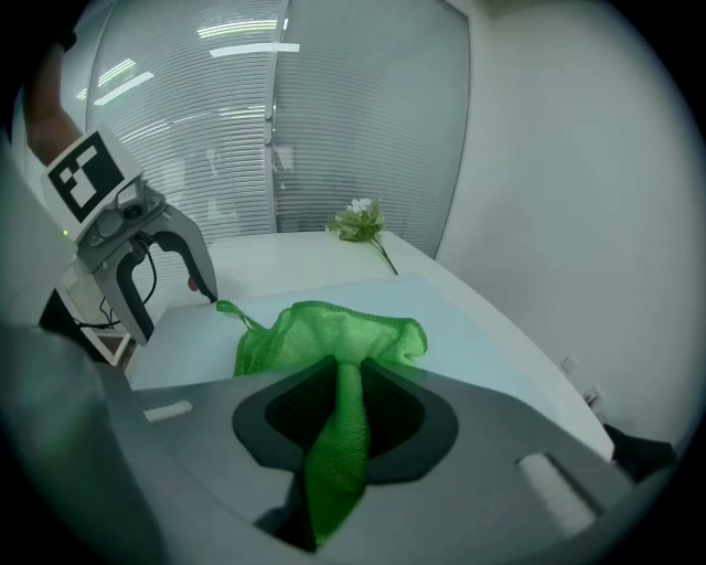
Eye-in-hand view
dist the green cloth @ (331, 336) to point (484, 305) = 12.4 inches
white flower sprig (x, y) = (363, 222)
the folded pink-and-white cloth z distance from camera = no folded pink-and-white cloth in this image
